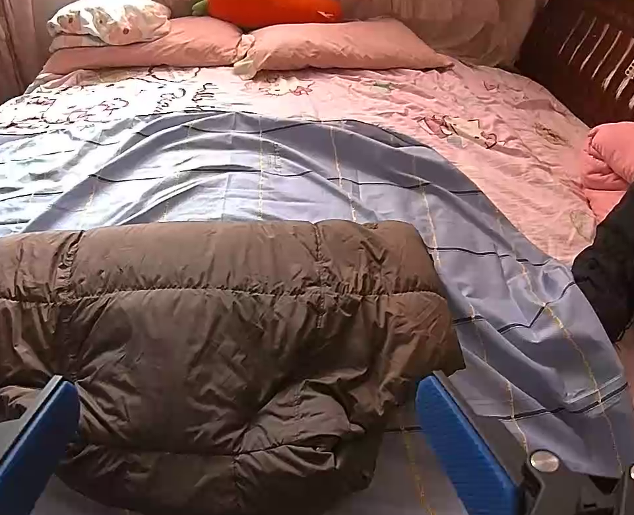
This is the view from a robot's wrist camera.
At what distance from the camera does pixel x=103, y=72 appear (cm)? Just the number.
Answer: 108.2
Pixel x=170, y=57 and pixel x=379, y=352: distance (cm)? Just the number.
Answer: 115.5
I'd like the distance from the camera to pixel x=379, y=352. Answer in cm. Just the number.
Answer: 37.6
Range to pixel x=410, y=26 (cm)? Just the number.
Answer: 143.5
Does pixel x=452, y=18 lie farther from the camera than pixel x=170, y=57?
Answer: Yes
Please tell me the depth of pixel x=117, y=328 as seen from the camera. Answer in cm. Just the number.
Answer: 31.8
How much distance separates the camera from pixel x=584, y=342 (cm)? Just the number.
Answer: 43.1
